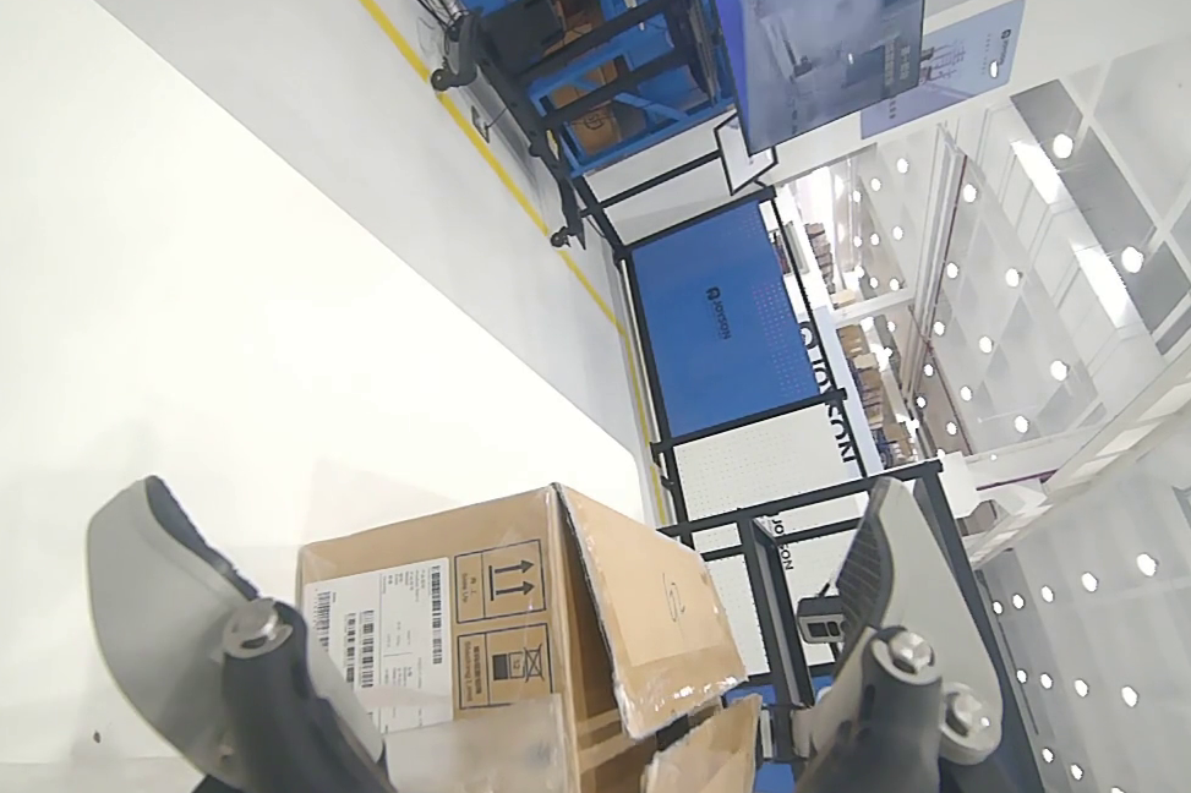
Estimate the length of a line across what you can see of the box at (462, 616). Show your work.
Physical size ≈ 20.8 cm
Endpoints: (316, 542), (671, 722)
Size in the image = √((671 − 316)² + (722 − 542)²) = 398 px
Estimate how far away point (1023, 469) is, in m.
4.640
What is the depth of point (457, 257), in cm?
199.7
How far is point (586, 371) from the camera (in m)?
2.934
